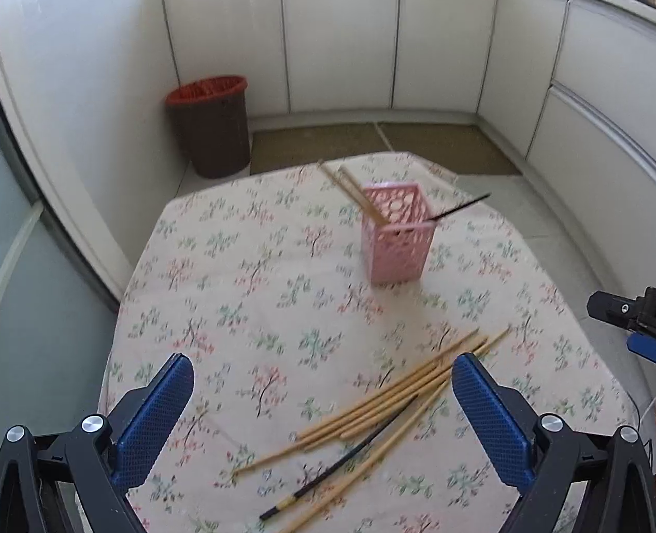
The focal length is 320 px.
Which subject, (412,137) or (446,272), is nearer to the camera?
(446,272)

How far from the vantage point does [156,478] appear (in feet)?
0.79

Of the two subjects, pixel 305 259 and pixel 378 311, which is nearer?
pixel 378 311

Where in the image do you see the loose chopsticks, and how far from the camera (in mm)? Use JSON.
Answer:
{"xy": [376, 412], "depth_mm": 295}

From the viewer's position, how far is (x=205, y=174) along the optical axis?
1005mm

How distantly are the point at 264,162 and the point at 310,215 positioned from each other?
679 millimetres

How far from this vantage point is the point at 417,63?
101.4 cm

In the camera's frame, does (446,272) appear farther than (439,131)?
No

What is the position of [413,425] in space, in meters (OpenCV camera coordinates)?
(0.088, 0.161, 0.288)

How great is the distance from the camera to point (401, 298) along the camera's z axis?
38.8 centimetres

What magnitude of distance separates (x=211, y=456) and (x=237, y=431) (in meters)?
0.04

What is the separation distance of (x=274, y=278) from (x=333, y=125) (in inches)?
39.70

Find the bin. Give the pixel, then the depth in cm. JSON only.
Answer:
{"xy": [210, 124], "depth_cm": 84.0}

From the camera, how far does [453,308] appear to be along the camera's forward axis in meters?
0.38

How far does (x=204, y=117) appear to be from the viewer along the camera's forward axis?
816 millimetres

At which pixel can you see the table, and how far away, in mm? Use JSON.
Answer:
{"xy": [200, 292], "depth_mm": 397}

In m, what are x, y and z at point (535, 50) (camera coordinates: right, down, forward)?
(0.697, -0.728, 0.715)

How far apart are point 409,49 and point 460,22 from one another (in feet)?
0.82

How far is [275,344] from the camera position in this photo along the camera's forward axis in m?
0.35

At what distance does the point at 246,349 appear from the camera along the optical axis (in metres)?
0.34

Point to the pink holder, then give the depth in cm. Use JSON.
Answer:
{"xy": [394, 236], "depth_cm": 33.6}
